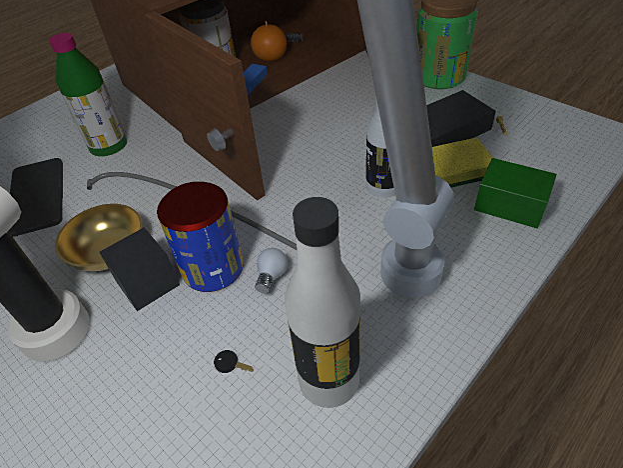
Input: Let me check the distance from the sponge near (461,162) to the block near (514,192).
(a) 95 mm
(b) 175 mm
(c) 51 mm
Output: a
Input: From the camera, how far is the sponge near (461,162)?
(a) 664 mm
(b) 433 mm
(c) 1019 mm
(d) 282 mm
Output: a
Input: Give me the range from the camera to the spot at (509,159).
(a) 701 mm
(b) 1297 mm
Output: a
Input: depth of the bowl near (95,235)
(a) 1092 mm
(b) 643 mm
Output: b
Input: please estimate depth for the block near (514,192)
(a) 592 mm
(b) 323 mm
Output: a
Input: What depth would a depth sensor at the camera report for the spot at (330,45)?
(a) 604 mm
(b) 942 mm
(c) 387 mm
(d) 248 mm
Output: b
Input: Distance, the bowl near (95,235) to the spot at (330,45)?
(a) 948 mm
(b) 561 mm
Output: b
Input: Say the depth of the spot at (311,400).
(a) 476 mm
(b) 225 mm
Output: a
